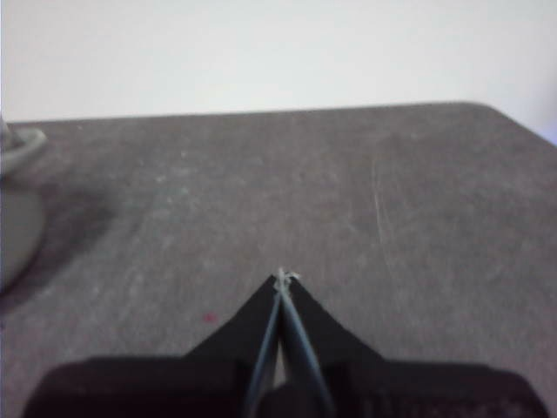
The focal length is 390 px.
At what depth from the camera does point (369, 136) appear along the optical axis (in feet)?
2.031

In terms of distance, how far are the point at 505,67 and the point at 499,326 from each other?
596 millimetres

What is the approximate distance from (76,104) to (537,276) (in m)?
0.751

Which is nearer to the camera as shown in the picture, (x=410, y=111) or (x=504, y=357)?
(x=504, y=357)

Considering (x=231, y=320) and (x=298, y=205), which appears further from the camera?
(x=298, y=205)

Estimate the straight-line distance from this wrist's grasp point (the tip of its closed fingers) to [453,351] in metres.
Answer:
0.194

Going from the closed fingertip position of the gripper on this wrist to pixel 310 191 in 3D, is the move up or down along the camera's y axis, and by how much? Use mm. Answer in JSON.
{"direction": "up", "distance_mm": 46}

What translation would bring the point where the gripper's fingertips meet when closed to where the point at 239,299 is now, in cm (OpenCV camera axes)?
(-3.7, 4.8, 18.5)

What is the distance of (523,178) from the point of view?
0.480 m

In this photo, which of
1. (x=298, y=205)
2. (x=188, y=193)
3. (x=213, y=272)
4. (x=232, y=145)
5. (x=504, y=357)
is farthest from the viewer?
(x=232, y=145)

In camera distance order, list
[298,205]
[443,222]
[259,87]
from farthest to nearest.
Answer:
[259,87]
[298,205]
[443,222]

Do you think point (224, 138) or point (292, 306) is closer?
point (292, 306)

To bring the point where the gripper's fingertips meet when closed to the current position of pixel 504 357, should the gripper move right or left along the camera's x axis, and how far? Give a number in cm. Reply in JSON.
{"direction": "right", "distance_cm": 14.8}

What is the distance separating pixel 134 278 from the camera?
345 mm

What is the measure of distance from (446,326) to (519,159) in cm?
34.2

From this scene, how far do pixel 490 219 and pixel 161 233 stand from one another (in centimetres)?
33.9

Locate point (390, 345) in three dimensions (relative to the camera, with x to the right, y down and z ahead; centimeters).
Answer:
(7.3, 9.6, 27.6)

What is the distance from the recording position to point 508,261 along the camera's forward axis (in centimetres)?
35.0

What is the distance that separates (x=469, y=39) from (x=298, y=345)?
74.7 centimetres

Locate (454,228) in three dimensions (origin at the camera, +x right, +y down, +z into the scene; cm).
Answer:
(17.0, 2.1, 39.5)

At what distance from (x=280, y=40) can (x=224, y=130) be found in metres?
0.183

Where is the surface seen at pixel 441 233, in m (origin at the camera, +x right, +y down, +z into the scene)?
(0.154, 0.026, 0.388)

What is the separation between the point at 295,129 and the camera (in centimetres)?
65.8

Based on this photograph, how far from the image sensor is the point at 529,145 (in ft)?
1.851

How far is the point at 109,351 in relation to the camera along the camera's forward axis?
0.280 meters

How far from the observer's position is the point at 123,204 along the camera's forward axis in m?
0.457

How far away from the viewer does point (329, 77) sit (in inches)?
28.01
